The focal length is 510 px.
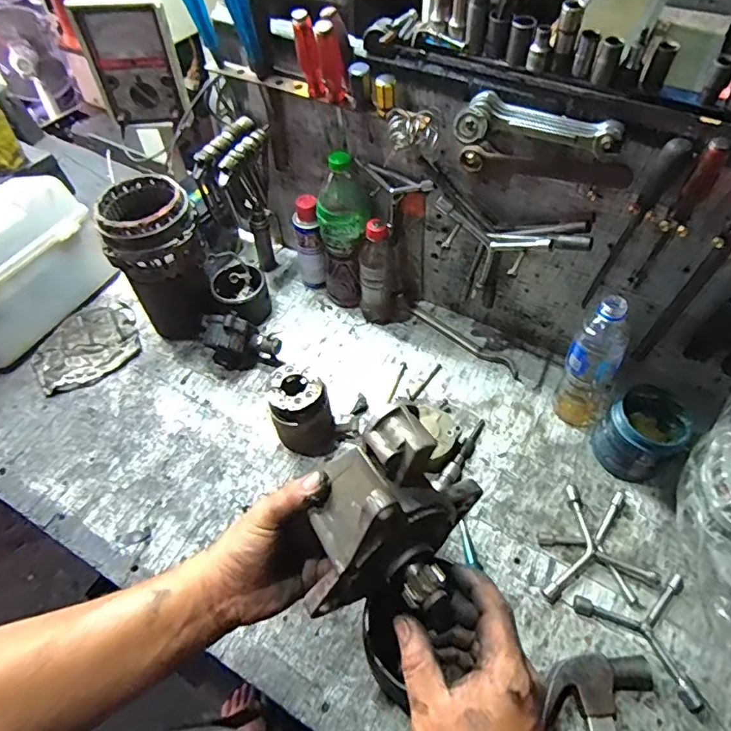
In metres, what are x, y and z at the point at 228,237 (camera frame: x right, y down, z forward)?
(-0.250, -0.237, 0.918)

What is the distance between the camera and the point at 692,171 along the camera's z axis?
0.476m

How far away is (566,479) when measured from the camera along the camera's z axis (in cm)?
69.3

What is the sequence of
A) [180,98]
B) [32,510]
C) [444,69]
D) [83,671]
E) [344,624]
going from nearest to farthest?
1. [83,671]
2. [444,69]
3. [344,624]
4. [32,510]
5. [180,98]

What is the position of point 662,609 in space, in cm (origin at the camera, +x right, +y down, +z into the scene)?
(34.1, 27.6, 60.5)

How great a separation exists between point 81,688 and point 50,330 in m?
0.629

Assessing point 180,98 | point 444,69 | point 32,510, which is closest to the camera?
point 444,69

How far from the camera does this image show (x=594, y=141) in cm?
48.8

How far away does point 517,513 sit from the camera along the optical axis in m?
0.672

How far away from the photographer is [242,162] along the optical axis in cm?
72.1

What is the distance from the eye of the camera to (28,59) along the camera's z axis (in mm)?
2152

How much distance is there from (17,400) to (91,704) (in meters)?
0.538

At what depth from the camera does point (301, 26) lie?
0.541 m

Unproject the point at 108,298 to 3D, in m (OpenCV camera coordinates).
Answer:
(-0.452, -0.121, 0.896)

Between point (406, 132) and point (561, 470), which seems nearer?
point (406, 132)

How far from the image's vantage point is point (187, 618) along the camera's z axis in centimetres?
41.8

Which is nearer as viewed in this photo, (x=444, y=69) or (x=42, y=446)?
(x=444, y=69)

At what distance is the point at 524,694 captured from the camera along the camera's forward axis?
1.093 feet

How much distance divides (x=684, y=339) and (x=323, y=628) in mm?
567

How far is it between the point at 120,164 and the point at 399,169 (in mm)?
482

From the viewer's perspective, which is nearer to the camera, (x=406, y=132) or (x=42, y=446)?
(x=406, y=132)

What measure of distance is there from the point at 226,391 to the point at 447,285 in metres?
0.388

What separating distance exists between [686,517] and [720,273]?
28.8 centimetres
